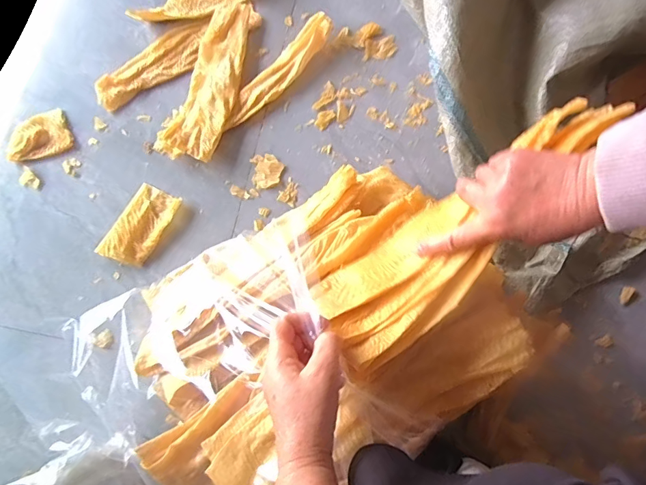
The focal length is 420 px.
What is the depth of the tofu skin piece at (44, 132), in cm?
66.0
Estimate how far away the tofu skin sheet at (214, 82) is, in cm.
66.9
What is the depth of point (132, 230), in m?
0.612
